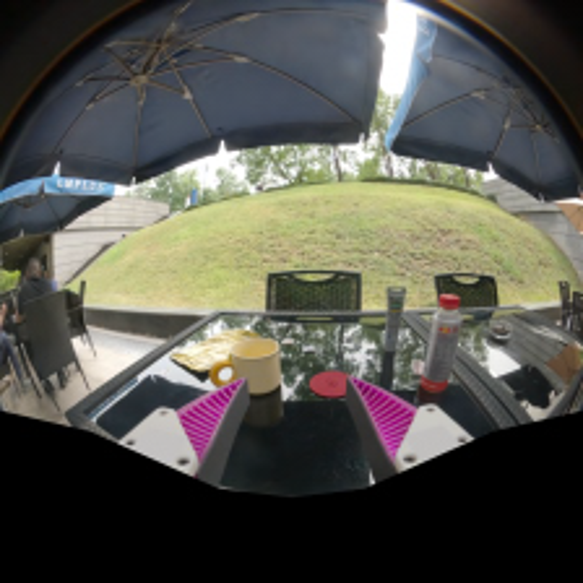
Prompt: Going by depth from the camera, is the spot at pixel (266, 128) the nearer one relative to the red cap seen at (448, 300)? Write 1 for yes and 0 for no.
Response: 0

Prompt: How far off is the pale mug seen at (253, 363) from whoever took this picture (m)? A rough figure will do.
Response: Roughly 0.4 m.

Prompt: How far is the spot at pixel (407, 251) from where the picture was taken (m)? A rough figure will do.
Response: Roughly 3.2 m.

